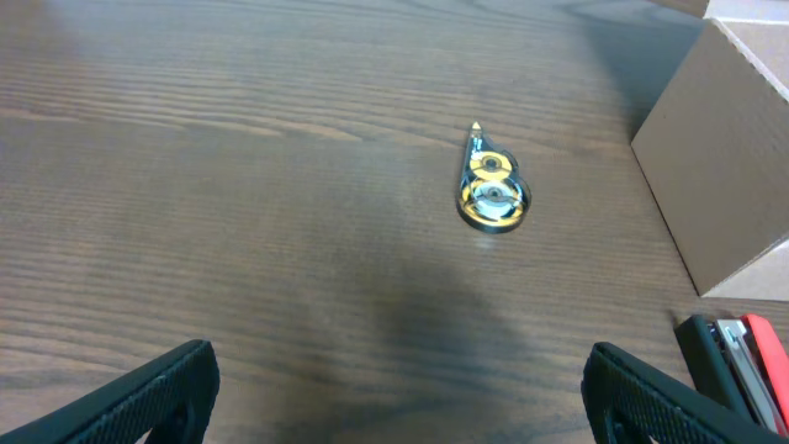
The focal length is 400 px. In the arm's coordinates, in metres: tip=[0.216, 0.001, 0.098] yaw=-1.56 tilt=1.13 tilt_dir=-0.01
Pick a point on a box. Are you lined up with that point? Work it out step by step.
Box: pixel (710, 142)
Going straight down, the gripper lands: below the image
Offset right in the image ≈ 0.181 m
Offset up in the image ≈ 0.144 m
Image right, in the arm's axes = (cos(yaw), sin(yaw)) = (cos(-1.56), sin(-1.56)) = (0.011, -1.000)
Image up, in the arm's axes = (-sin(yaw), cos(yaw)) = (1.000, 0.011)
Move = offset right × image right + offset up × image up = 0.181 × (0.011, -1.000) + 0.144 × (1.000, 0.011) = (0.146, -0.179) m
Goal = tip + move = (0.216, 0.001) + (0.146, -0.179) = (0.362, -0.178) m
Length of the move = √(0.146² + (-0.179)²) = 0.231 m
Lined up (within 0.02 m)? 0.231 ≥ 0.02, so no
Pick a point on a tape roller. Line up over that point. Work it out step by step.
Tape roller: pixel (494, 196)
Going straight down, the gripper lands: below the image
Offset right in the image ≈ 0.067 m
Offset up in the image ≈ 0.141 m
Image right, in the arm's axes = (cos(yaw), sin(yaw)) = (cos(-1.56), sin(-1.56)) = (0.011, -1.000)
Image up, in the arm's axes = (-sin(yaw), cos(yaw)) = (1.000, 0.011)
Move = offset right × image right + offset up × image up = 0.067 × (0.011, -1.000) + 0.141 × (1.000, 0.011) = (0.142, -0.065) m
Goal = tip + move = (0.216, 0.001) + (0.142, -0.065) = (0.358, -0.064) m
Length of the move = √(0.142² + (-0.065)²) = 0.156 m
Lined up already (within 0.02 m)? 0.156 ≥ 0.02, so no
